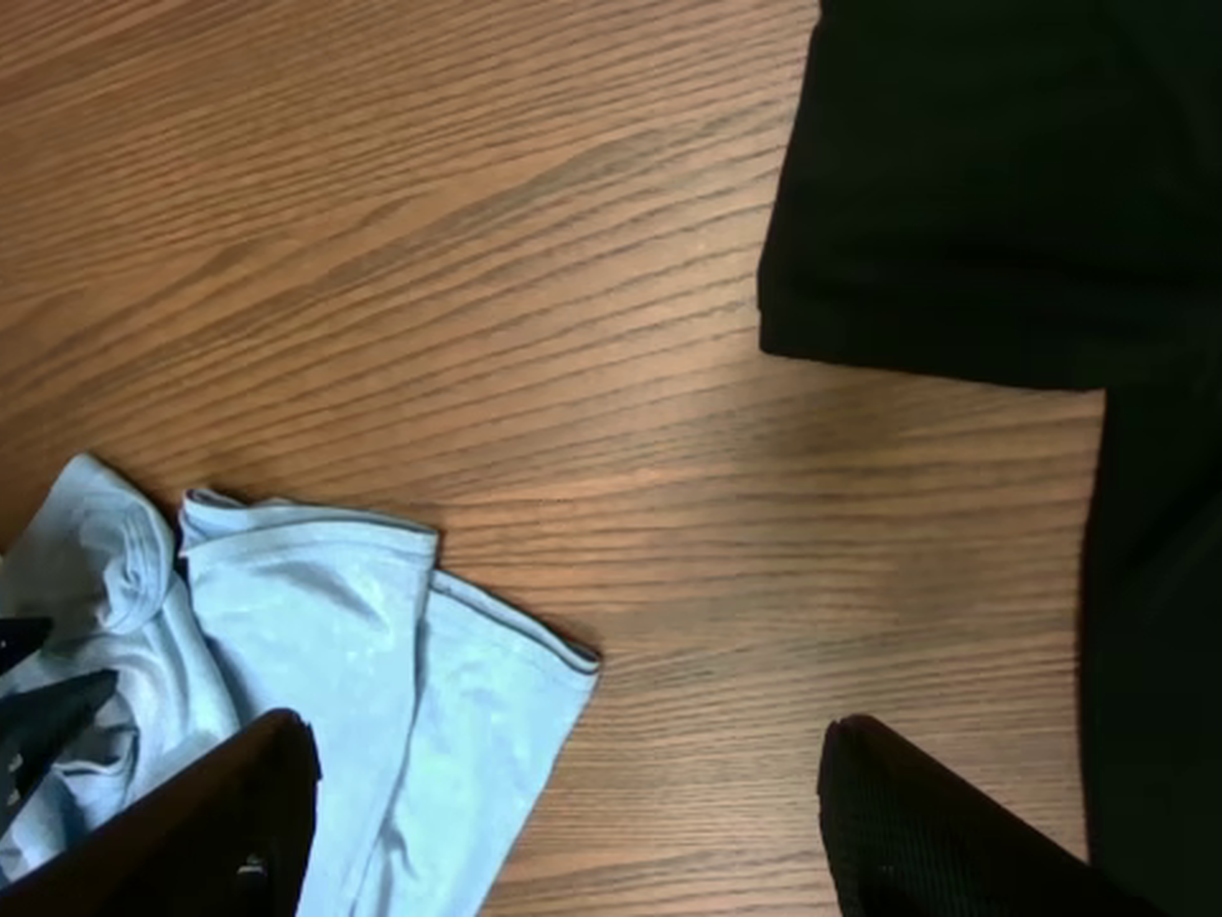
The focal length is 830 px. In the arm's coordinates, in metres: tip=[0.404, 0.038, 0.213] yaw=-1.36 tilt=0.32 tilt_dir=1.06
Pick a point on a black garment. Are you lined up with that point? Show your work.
Black garment: at (1085, 192)
Where the gripper would land: (714, 424)
Error right in the picture ≈ 0.110 m
Error up in the picture ≈ 0.079 m
Picture right, in the arm's axes = (cos(yaw), sin(yaw)) = (cos(-1.36), sin(-1.36)) = (0.209, -0.978)
Picture up, in the arm's axes = (-sin(yaw), cos(yaw)) = (0.978, 0.209)
Move = error right × picture right + error up × picture up = 0.110 × (0.209, -0.978) + 0.079 × (0.978, 0.209) = (0.100, -0.091) m
Goal = tip + move = (0.404, 0.038) + (0.100, -0.091) = (0.504, -0.053) m
Distance to move = √(0.100² + (-0.091)²) = 0.135 m
Lined up (within 0.02 m)? 0.135 ≥ 0.02, so no
